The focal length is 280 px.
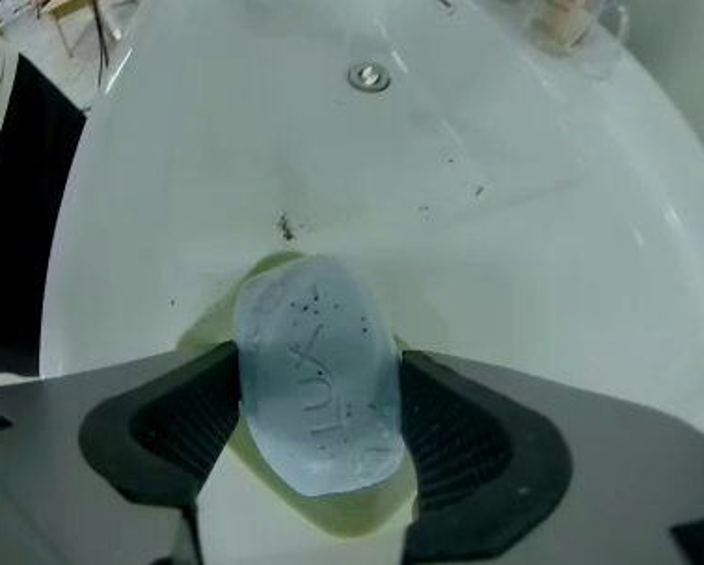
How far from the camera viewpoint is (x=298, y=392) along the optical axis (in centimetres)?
9.5

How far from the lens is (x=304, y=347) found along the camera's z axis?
0.309ft

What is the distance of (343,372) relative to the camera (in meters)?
0.095

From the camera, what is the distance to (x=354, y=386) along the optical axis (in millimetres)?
95
